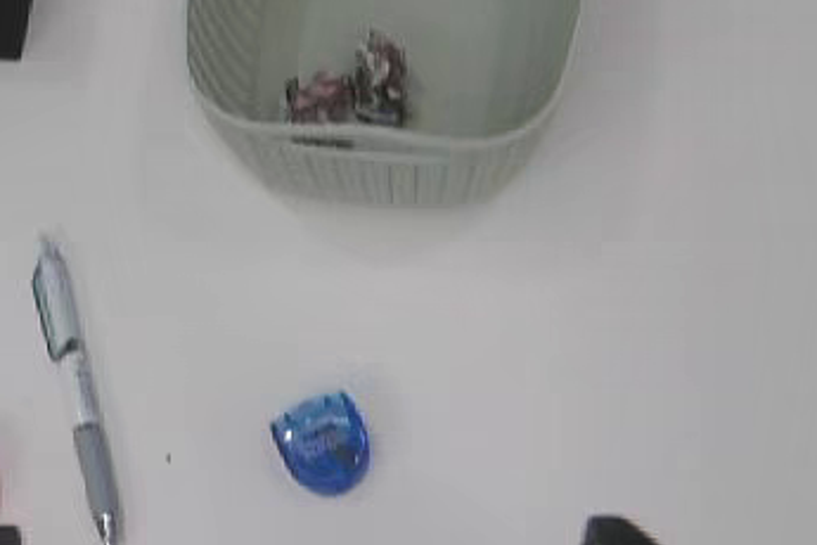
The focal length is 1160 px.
[request] What gripper opening do I need for the blue sharpener?
A. 3.7 cm
B. 7.7 cm
C. 5.3 cm
[reply] A.
[request] How far into the scene is the blue sharpener, counting from the camera?
A. 94.9 cm
B. 23.5 cm
C. 47.2 cm
D. 190.8 cm
[reply] C.
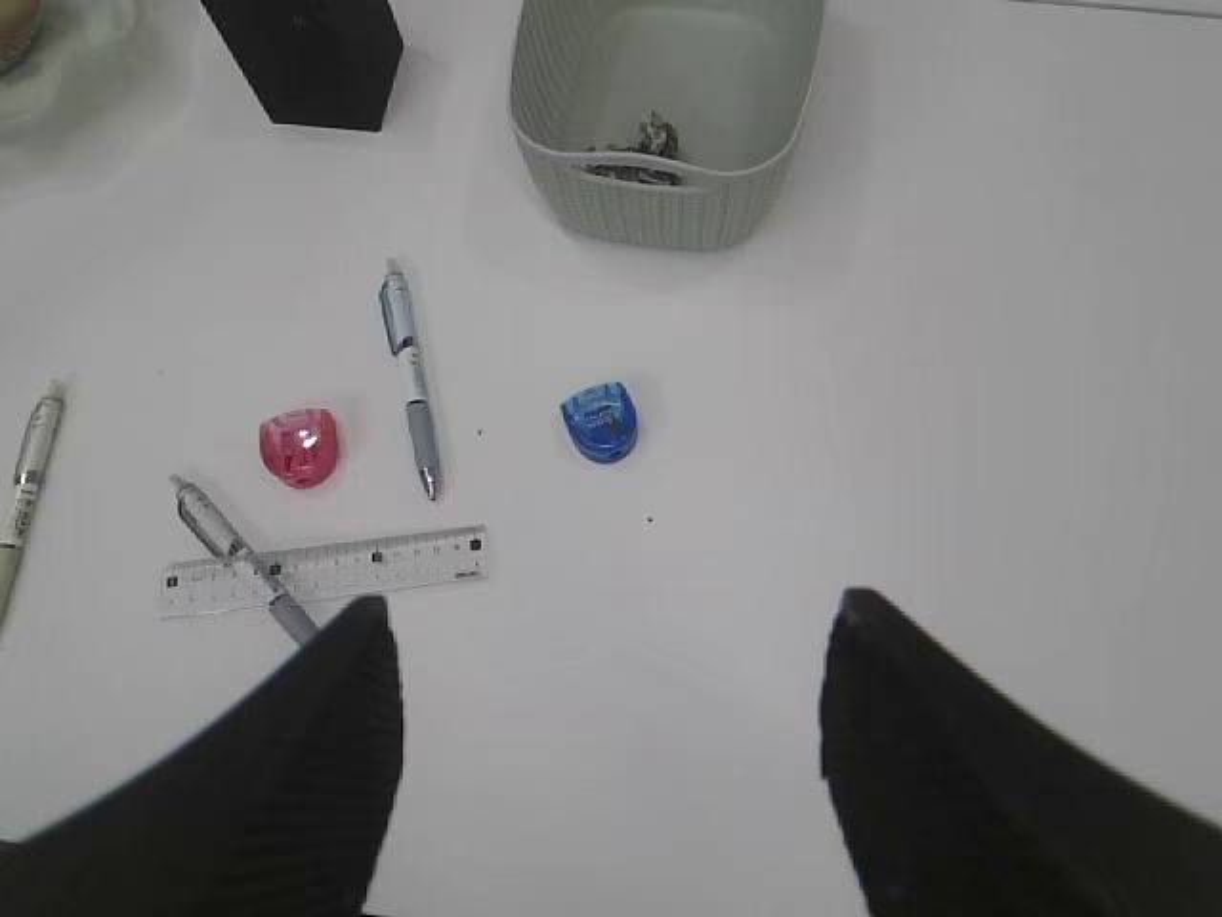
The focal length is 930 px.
[request] How far into the scene is the blue sharpener, counting from the camera?
A. 48.5 cm
B. 77.7 cm
[reply] A.
